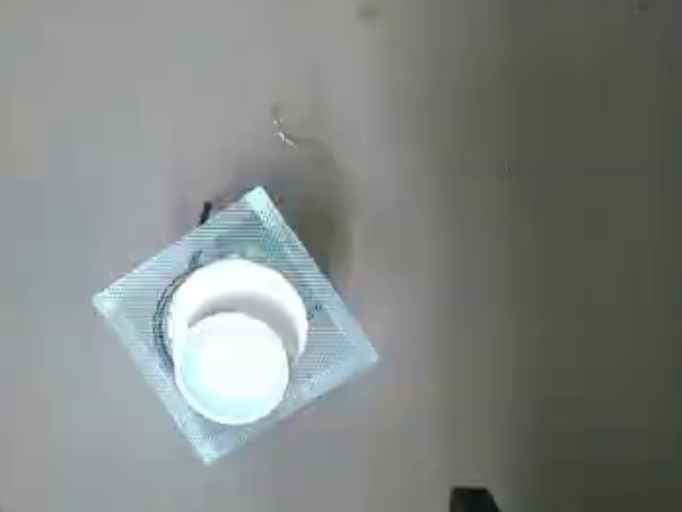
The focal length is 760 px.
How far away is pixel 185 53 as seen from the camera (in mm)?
548

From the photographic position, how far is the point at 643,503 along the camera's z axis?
2.053 feet

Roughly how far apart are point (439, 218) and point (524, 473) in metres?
0.216

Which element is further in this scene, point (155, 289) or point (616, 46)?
point (616, 46)

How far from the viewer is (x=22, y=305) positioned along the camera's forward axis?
57.7 centimetres

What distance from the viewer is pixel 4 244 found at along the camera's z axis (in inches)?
22.35

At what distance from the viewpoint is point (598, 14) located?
1.824 feet

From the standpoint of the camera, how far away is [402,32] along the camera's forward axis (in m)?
0.552

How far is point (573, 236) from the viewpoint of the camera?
584 millimetres

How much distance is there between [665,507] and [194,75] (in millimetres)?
498

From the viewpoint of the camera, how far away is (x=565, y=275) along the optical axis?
59.0cm

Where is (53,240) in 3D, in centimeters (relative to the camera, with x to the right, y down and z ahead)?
(-22.2, -1.2, 56.9)

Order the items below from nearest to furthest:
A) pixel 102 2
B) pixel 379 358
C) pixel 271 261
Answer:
pixel 271 261, pixel 102 2, pixel 379 358

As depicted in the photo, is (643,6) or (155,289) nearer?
(155,289)

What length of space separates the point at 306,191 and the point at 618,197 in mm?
230

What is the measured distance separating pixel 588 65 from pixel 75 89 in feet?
1.230

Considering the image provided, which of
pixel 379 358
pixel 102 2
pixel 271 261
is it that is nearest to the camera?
pixel 271 261

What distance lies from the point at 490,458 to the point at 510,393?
0.055 metres

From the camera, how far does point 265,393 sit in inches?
17.13

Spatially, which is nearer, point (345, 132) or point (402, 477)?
point (345, 132)

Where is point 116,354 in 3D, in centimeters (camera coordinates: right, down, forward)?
(-17.7, 7.7, 58.7)

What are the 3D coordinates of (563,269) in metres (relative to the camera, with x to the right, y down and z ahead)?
(0.165, 0.010, 0.589)

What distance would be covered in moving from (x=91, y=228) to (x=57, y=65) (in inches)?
4.87
